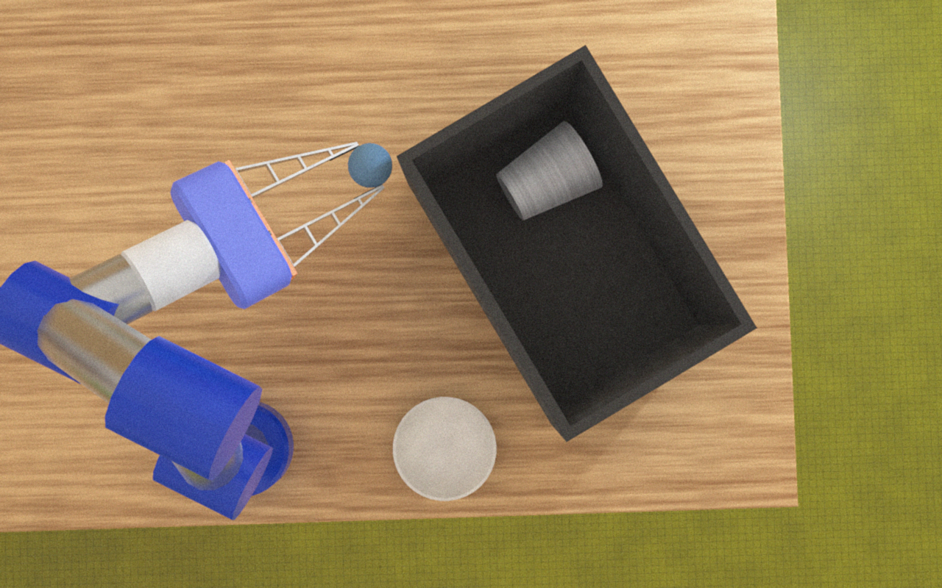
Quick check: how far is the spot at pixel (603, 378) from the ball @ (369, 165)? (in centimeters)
about 34.0 centimetres
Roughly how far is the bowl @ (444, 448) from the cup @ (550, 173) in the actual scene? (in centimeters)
about 31.1 centimetres
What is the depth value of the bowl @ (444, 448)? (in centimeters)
about 104.3 centimetres
